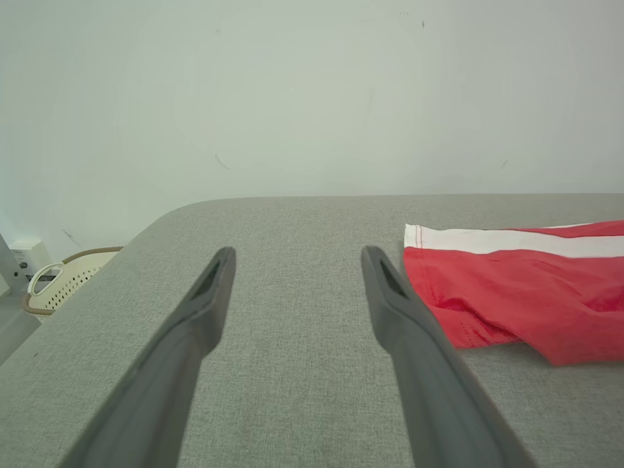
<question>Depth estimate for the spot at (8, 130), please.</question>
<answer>approximately 63.3 centimeters</answer>
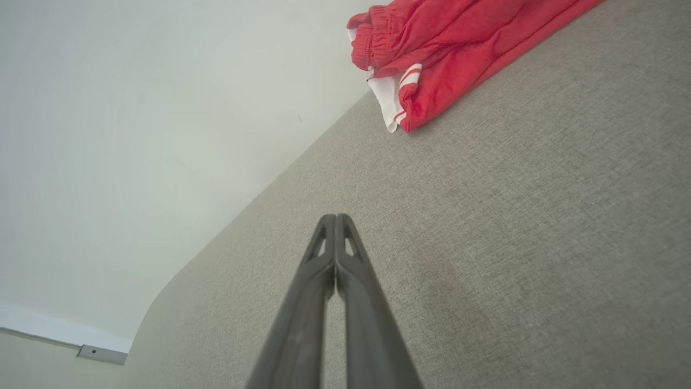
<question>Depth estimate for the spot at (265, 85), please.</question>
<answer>approximately 48.1 centimeters</answer>
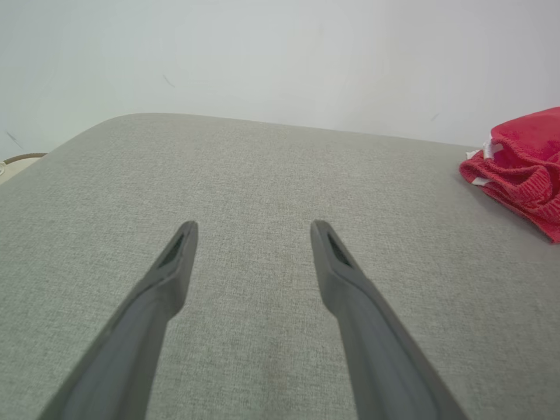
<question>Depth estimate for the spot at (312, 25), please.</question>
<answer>approximately 49.9 centimeters</answer>
